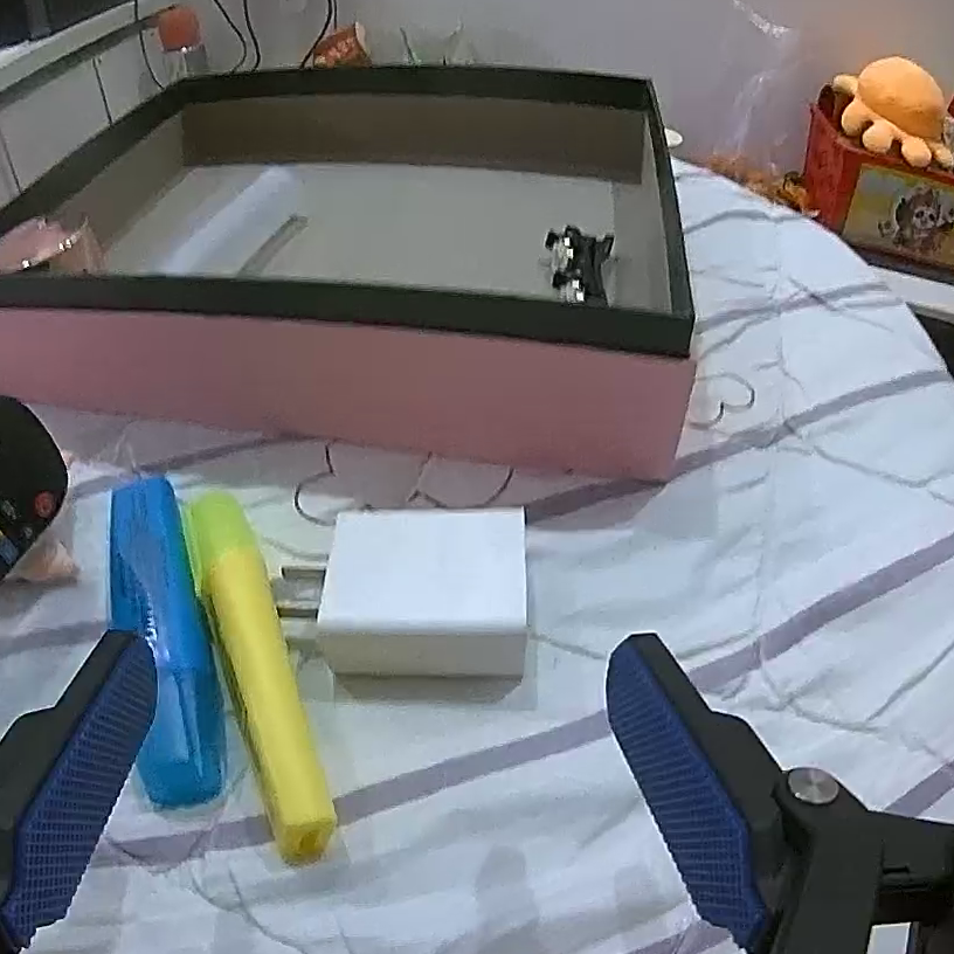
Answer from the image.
1. hey, in this photo is the white charger block near x=424, y=593 on the left or right side of the yellow highlighter near x=263, y=675? Format: JSON
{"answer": "right"}
2. Toward which side of the image, left or right, must the pink box near x=322, y=371 move to be horizontally centred? Format: JSON
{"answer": "right"}
3. Based on the image, is the white charger block near x=424, y=593 more than 1 in across? Format: JSON
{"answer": true}
4. Picture-wise, is the yellow highlighter near x=263, y=675 up or down from the pink box near x=322, y=371? Format: JSON
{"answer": "down"}
5. What vertical direction in the picture is the white charger block near x=424, y=593 from the pink box near x=322, y=371, up or down? Format: JSON
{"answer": "down"}
